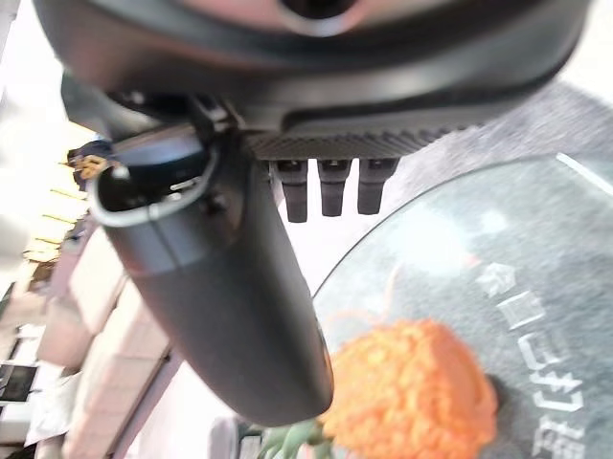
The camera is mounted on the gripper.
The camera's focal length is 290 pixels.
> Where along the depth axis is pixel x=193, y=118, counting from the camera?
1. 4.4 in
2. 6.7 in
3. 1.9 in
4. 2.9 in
3
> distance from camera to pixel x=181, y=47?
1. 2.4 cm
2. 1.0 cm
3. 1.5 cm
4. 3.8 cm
4
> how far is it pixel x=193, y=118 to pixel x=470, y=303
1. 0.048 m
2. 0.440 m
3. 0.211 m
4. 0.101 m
3
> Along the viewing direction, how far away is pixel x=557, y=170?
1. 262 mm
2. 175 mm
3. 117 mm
2
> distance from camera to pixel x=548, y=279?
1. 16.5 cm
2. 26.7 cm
1
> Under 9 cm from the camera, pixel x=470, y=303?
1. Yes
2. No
2
